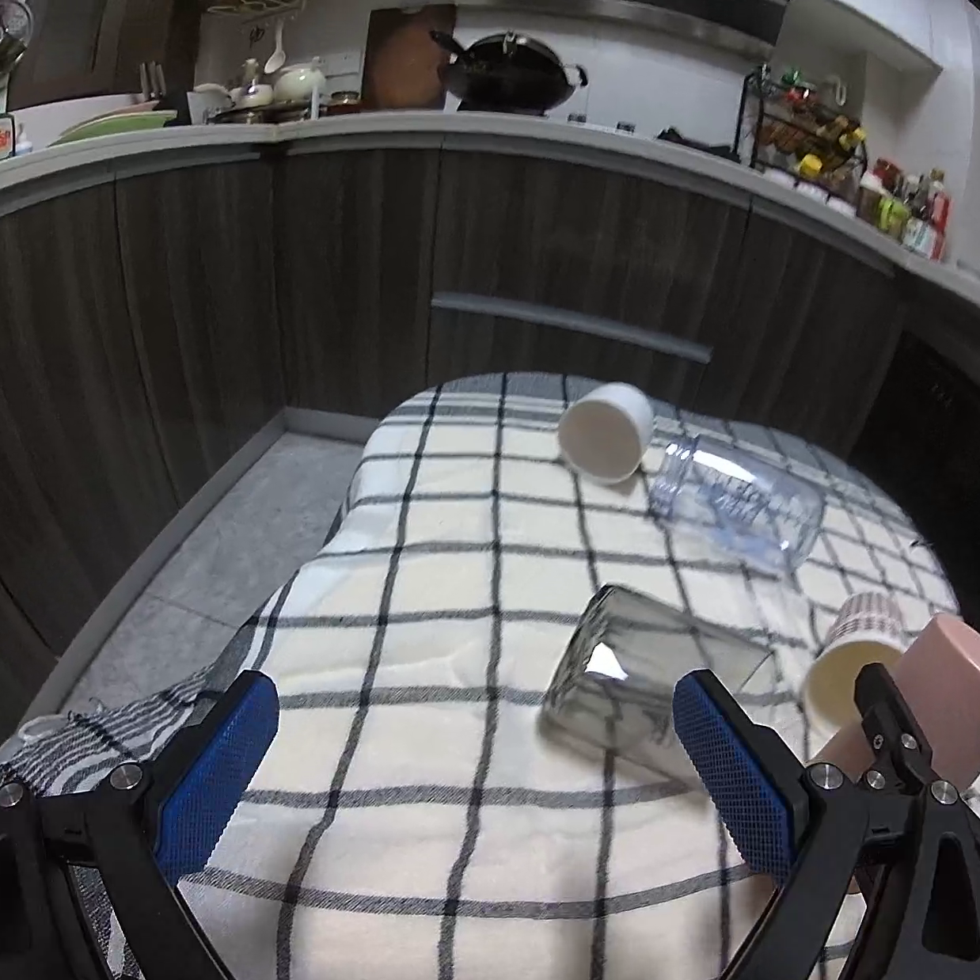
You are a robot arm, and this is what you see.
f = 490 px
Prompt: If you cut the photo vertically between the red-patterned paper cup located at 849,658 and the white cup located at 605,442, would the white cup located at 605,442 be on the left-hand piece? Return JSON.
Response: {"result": "yes"}

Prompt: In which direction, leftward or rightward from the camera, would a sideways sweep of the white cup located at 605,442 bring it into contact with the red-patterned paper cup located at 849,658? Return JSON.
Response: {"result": "rightward"}

